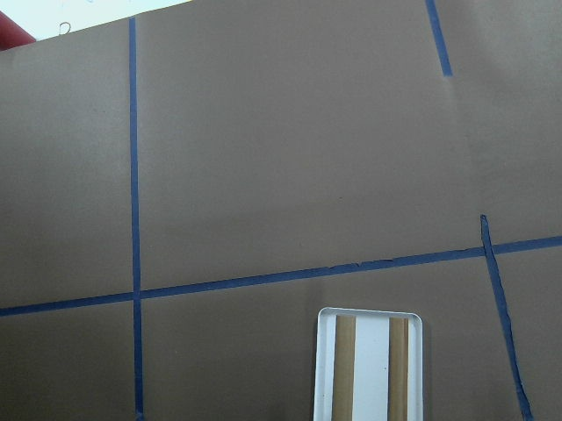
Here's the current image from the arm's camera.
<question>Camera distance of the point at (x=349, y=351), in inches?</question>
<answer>16.8 inches</answer>
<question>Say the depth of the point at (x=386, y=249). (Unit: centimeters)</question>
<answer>44.4 centimeters</answer>
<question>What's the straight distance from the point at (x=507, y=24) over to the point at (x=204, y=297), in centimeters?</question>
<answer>47.5 centimeters</answer>
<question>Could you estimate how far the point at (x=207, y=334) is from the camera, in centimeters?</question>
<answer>46.3 centimeters</answer>
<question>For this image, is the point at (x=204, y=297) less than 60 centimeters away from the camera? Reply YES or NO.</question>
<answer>YES</answer>
